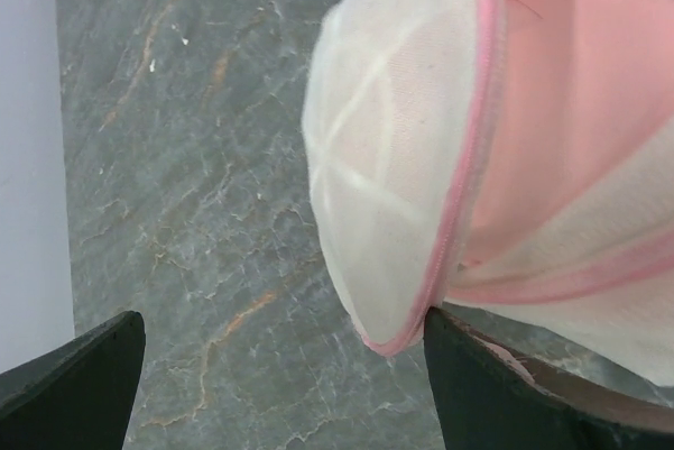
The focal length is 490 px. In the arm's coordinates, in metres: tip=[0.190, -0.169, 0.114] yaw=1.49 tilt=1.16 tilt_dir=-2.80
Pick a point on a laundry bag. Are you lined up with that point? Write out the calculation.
Laundry bag: at (557, 143)
Spot straight below the gripper: (436, 319)
Error right in the image ≈ 0.069 m
Error up in the image ≈ 0.052 m
Image right, in the arm's axes = (cos(yaw), sin(yaw)) = (cos(1.49), sin(1.49)) = (0.081, 0.997)
Image up, in the arm's axes = (-sin(yaw), cos(yaw)) = (-0.997, 0.081)
Move = error right · image right + error up · image up = 0.069 · (0.081, 0.997) + 0.052 · (-0.997, 0.081) = (-0.046, 0.073) m
Goal = tip + move = (0.190, -0.169) + (-0.046, 0.073) = (0.144, -0.096) m
Length of the move = √((-0.046)² + 0.073²) = 0.086 m
Lined up (within 0.02 m)? 0.086 ≥ 0.02, so no
